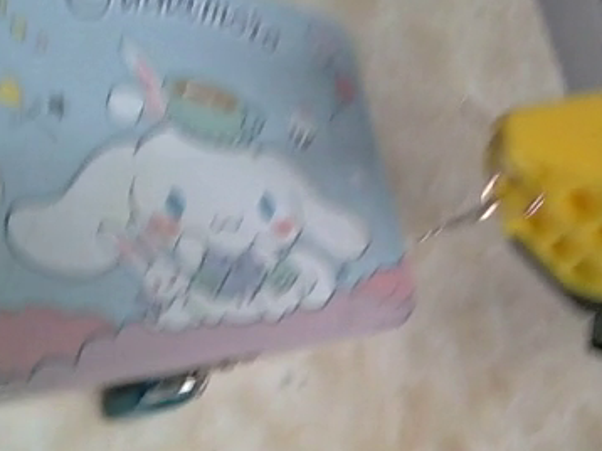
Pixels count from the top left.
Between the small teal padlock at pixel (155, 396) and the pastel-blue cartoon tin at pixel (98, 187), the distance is 3.1 inches.
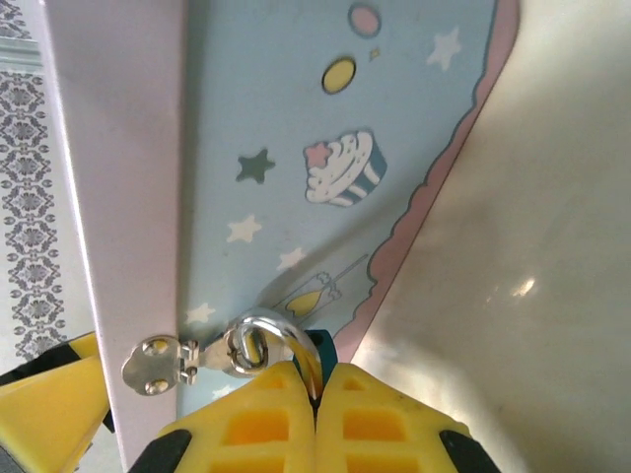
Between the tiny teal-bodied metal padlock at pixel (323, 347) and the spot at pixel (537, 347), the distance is 1.8 inches.
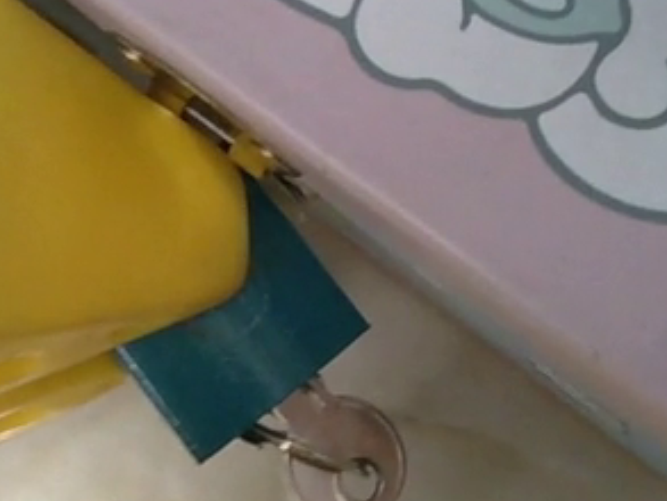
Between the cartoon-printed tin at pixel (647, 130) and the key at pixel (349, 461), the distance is 3.4 inches.
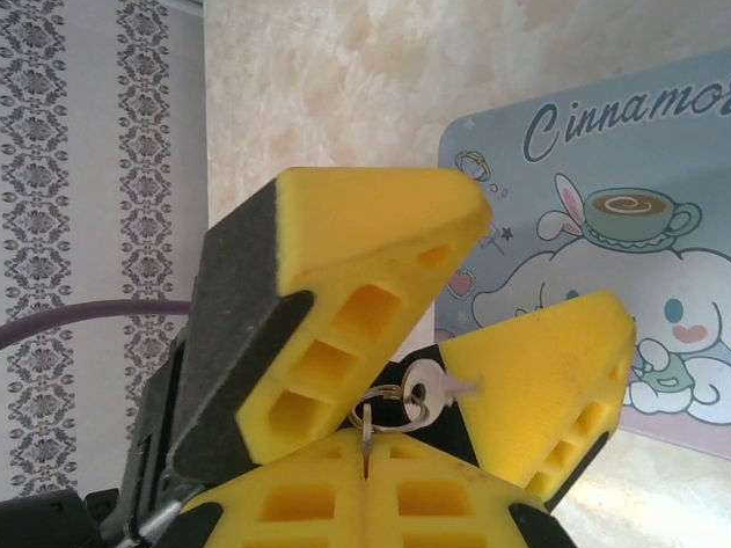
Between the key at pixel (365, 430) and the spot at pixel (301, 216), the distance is 1.7 inches.
